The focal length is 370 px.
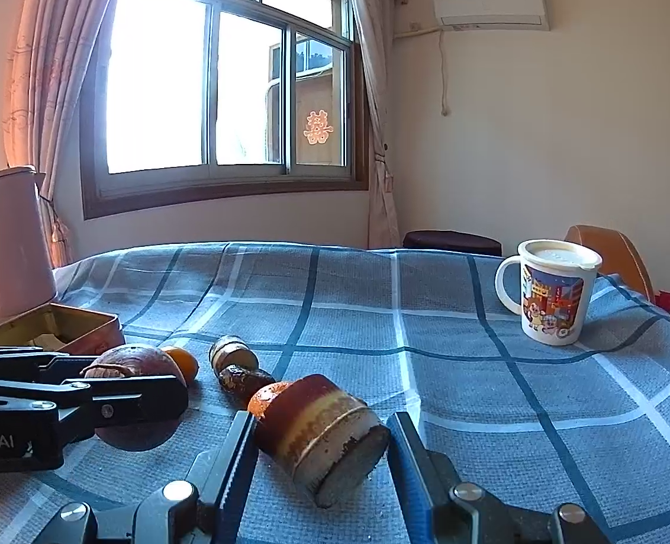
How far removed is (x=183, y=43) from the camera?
1323mm

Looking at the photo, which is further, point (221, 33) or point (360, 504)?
point (221, 33)

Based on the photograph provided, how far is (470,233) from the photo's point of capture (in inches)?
95.94

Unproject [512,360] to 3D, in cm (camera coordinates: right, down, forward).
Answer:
(17.0, 7.8, 30.9)

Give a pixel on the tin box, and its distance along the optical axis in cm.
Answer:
(51, 327), 32.2 cm

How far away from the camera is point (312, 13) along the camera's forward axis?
2.019 metres

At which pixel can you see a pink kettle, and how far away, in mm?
[11,242], 372 mm

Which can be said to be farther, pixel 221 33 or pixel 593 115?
pixel 593 115

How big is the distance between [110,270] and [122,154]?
3.283 ft

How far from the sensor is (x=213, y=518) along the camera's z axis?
0.063 metres

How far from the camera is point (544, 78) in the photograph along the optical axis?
1.878m

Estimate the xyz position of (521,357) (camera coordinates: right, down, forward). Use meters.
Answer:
(0.184, 0.078, 0.315)

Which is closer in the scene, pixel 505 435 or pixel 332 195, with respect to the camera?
pixel 505 435

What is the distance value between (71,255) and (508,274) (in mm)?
1209

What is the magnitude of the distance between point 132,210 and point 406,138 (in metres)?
2.009

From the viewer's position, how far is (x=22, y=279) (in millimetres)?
389

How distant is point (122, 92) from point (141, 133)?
20.7 cm

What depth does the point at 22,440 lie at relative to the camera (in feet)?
0.203

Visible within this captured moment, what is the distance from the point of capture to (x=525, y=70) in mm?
1938
